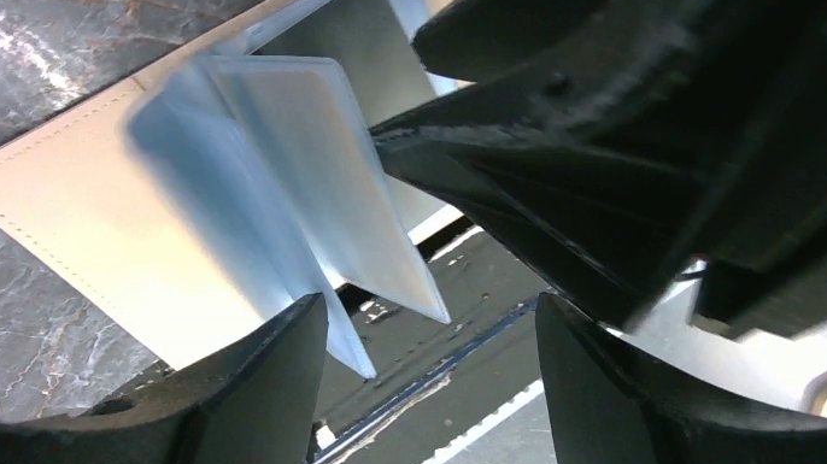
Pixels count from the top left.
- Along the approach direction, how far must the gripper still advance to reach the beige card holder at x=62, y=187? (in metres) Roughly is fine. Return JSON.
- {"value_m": 0.03}
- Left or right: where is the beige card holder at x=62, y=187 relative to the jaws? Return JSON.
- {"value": "left"}
